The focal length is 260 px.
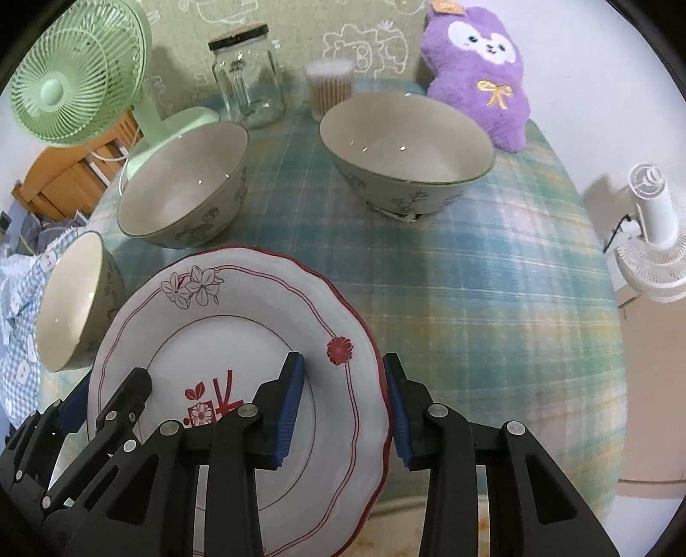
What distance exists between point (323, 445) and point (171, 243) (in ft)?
0.535

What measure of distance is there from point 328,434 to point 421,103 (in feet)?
0.809

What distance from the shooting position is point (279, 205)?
0.221 metres

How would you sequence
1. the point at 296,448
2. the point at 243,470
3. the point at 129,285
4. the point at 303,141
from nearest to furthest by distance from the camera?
1. the point at 243,470
2. the point at 296,448
3. the point at 129,285
4. the point at 303,141

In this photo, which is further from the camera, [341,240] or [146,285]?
[341,240]

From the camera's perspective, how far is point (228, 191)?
15.3 centimetres

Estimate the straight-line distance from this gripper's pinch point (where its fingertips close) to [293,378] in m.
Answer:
0.032

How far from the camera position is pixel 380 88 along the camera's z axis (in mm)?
298

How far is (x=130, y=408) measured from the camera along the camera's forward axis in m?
0.095

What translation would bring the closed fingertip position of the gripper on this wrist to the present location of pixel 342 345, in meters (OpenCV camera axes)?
(-0.001, -0.014, -0.015)

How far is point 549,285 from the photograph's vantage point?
17.5cm

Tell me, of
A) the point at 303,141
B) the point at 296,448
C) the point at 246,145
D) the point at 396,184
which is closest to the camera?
the point at 296,448

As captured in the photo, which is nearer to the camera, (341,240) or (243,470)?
(243,470)

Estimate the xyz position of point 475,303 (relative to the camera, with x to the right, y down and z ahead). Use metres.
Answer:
(0.097, 0.007, 0.175)

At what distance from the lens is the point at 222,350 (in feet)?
0.456

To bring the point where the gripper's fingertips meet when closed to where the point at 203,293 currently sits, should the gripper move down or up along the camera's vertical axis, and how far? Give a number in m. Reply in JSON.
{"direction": "up", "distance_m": 0.037}

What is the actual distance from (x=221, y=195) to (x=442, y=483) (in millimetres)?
180

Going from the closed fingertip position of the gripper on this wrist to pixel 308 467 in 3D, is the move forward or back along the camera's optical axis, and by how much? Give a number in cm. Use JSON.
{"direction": "back", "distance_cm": 2.1}

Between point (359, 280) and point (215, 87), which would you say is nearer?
point (359, 280)

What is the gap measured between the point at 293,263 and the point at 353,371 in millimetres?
59

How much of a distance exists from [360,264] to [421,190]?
75mm

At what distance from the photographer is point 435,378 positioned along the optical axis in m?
0.157

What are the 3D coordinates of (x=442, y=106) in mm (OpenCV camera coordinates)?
(84, -156, 169)

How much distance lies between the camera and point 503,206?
209 mm

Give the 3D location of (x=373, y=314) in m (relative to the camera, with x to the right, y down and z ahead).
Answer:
(0.022, 0.014, 0.177)

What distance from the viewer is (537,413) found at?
13.9cm

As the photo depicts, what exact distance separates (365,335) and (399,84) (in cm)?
39.2
